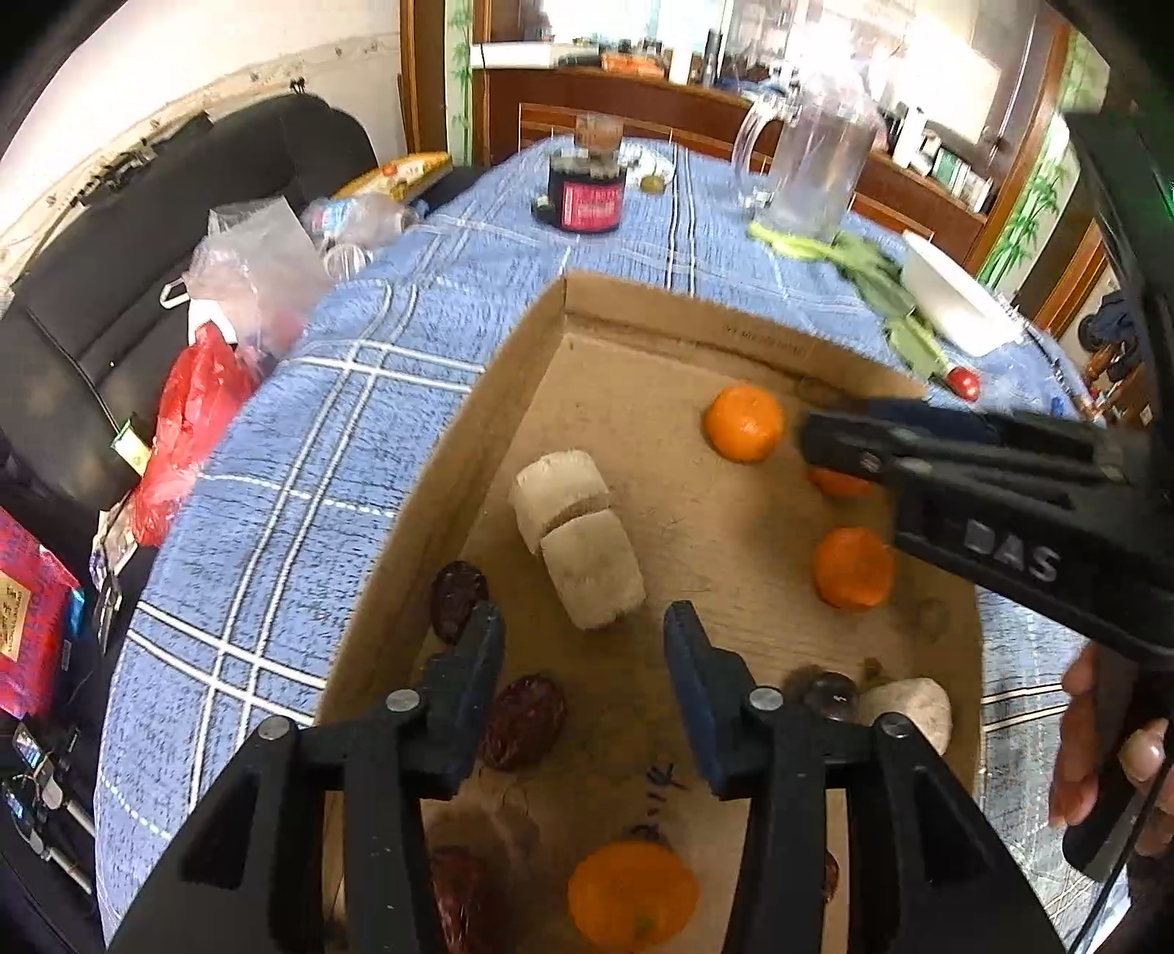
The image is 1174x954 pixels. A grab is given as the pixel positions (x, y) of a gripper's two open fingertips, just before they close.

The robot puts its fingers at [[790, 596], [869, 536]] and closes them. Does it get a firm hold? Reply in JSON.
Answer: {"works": true}

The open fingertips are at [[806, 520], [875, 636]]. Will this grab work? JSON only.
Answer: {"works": true}

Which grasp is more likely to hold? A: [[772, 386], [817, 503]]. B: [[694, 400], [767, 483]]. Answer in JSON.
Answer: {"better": "B", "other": "misses"}

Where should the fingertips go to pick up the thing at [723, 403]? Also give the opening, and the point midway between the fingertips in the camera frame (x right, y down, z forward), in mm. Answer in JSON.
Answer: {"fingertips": [[685, 404], [791, 467]], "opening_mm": 56, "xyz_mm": [68, -26, 192]}

